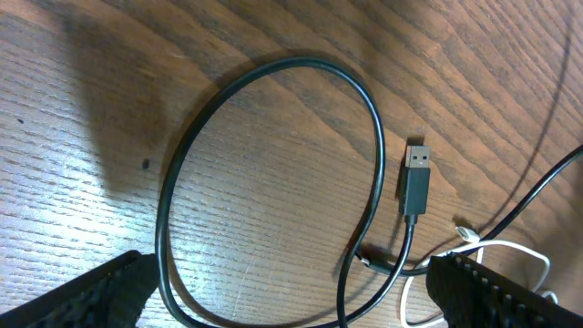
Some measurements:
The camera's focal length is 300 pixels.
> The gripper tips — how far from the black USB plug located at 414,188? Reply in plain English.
roughly 10.2 centimeters
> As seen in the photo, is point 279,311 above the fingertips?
no
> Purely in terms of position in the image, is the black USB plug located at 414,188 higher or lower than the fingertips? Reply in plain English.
In the image, the black USB plug located at 414,188 appears higher than the fingertips.
